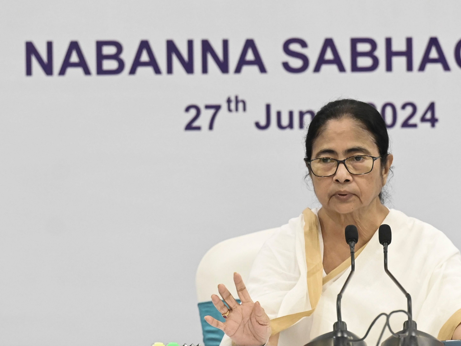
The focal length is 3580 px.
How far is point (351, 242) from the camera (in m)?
5.790
